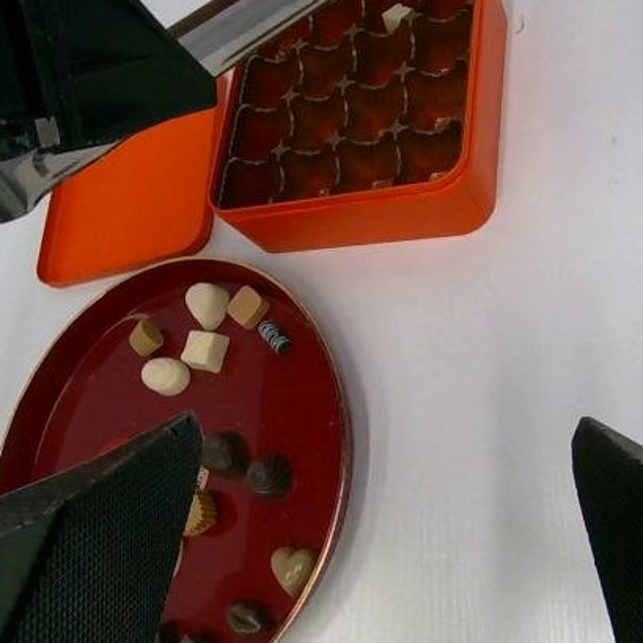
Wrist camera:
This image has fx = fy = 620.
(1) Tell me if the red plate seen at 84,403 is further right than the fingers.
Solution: no
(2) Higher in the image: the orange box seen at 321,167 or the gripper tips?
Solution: The orange box seen at 321,167 is higher in the image.
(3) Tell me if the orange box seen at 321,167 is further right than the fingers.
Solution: no
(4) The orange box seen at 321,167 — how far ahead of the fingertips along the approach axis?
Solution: The gripper's remaining advance to be level with the orange box seen at 321,167 is 27.7 centimetres.
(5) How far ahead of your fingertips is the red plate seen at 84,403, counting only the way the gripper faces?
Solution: In the pointing direction, the distance still to close between the jaws and the red plate seen at 84,403 is 19.8 centimetres.
